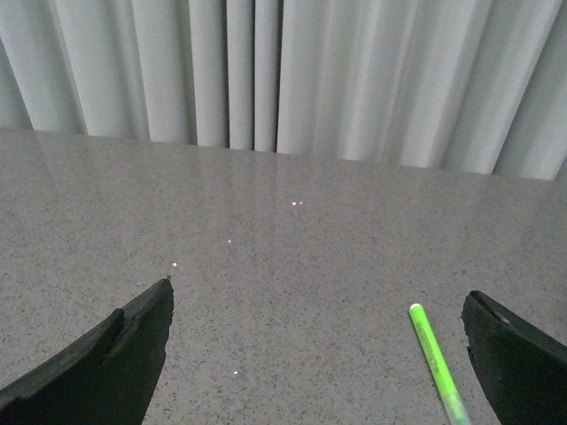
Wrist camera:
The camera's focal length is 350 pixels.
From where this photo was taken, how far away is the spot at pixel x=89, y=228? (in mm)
Estimated at 486 mm.
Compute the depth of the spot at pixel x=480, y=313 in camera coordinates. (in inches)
Around 3.6 in.
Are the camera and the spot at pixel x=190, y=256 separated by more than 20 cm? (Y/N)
Y
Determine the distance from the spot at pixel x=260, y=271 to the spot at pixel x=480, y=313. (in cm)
That's roughly 34.6 cm.
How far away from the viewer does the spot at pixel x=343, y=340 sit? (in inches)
Somewhere near 13.6 in.
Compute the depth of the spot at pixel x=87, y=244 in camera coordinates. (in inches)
It's about 18.0 in away.
